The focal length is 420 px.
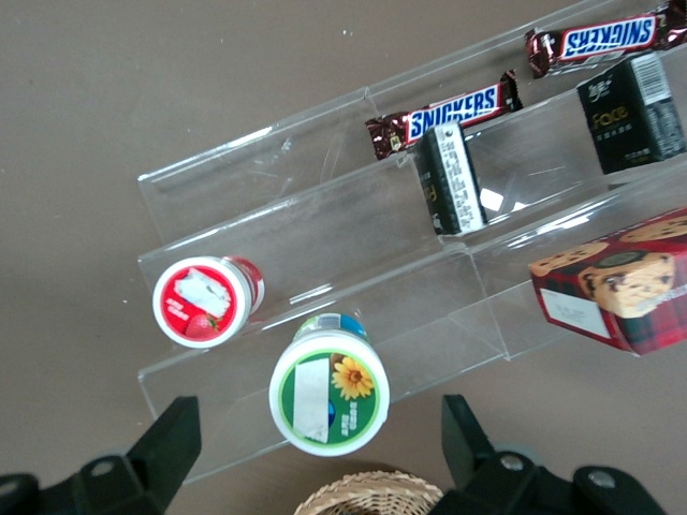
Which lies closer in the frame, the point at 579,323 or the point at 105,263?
the point at 579,323

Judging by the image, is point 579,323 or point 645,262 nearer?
point 645,262

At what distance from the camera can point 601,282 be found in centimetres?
19.5

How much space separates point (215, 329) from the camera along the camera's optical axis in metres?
0.244

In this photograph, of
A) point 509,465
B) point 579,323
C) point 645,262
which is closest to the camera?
point 509,465

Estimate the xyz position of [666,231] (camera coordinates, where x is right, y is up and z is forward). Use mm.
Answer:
(173, 15, 224)

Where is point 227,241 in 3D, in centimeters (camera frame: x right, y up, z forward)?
(-9.8, 1.3, 33.5)

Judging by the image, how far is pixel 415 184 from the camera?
0.340 meters

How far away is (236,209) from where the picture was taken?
1.351 feet

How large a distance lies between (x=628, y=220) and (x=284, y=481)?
38.4 cm

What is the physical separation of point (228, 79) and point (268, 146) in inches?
3.07

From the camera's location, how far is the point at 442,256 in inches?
10.61

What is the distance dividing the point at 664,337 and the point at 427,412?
0.883 feet

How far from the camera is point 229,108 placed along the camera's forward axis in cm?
41.0

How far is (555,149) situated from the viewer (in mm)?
398

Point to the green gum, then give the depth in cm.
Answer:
(327, 392), 18.3 cm

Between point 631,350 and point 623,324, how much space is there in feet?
0.046

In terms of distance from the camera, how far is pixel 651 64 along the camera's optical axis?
27.2cm
